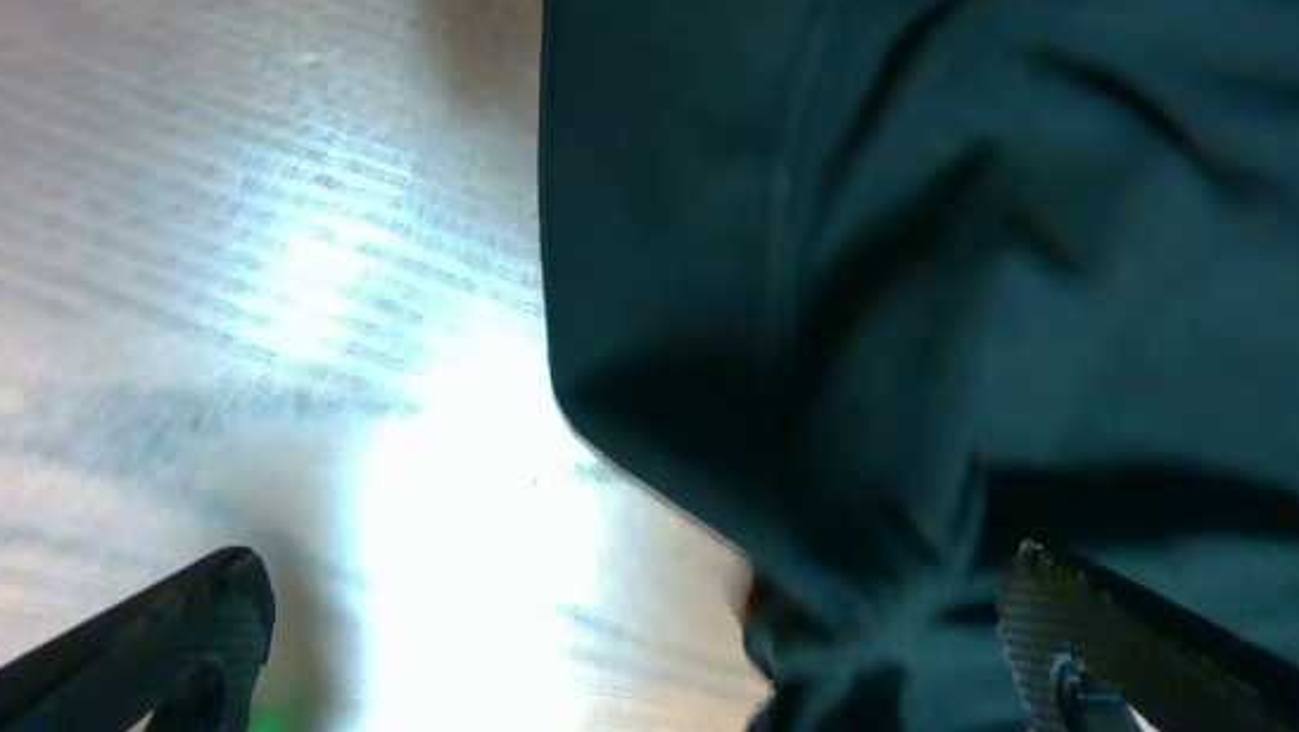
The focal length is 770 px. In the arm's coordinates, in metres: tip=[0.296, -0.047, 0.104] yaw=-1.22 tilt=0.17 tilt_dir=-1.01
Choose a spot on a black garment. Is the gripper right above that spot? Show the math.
Black garment: pixel (967, 122)
Spot straight below the gripper: (558, 254)
Error right in the picture ≈ 0.110 m
Error up in the picture ≈ 0.033 m
Picture right, in the arm's axes = (cos(yaw), sin(yaw)) = (cos(-1.22), sin(-1.22)) = (0.344, -0.939)
Picture up, in the arm's axes = (-sin(yaw), cos(yaw)) = (0.939, 0.344)
Move = error right × picture right + error up × picture up = 0.110 × (0.344, -0.939) + 0.033 × (0.939, 0.344) = (0.069, -0.092) m
New position = tip + move = (0.296, -0.047) + (0.069, -0.092) = (0.365, -0.139) m
Length of the move = √(0.069² + (-0.092)²) = 0.115 m
Lined up (within 0.02 m)? 0.115 ≥ 0.02, so no
